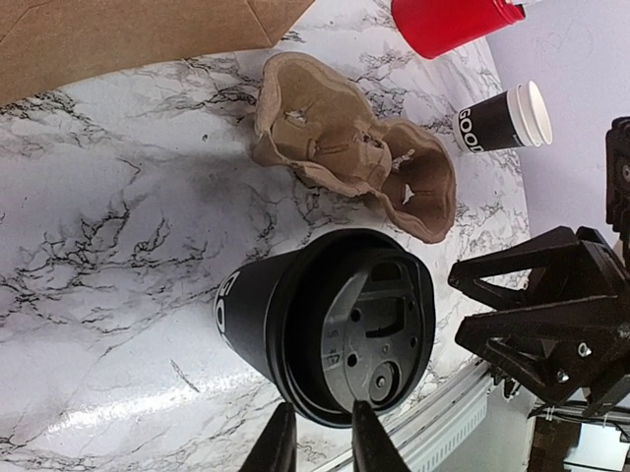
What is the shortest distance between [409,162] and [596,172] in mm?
542

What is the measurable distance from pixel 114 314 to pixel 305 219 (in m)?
0.155

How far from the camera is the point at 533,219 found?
65.4 cm

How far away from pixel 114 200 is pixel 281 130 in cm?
13.3

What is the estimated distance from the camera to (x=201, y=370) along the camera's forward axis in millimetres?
197

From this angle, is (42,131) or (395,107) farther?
(395,107)

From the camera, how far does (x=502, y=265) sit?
162mm

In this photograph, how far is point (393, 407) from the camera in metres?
0.128

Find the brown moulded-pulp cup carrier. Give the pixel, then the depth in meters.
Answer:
(354, 162), 0.247 meters

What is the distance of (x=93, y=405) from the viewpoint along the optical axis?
0.150 metres

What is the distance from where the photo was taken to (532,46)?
588 mm

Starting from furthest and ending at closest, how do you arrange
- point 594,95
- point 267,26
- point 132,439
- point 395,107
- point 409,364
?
1. point 594,95
2. point 395,107
3. point 267,26
4. point 132,439
5. point 409,364

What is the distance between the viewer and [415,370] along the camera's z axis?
140 mm

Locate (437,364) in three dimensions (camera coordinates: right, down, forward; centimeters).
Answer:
(13.8, 14.4, 36.0)

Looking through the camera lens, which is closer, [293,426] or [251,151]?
[293,426]

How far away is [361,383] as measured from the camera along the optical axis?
0.120 meters

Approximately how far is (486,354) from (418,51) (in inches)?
15.86

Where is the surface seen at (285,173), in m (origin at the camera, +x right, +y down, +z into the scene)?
(-0.027, -0.053, 0.249)
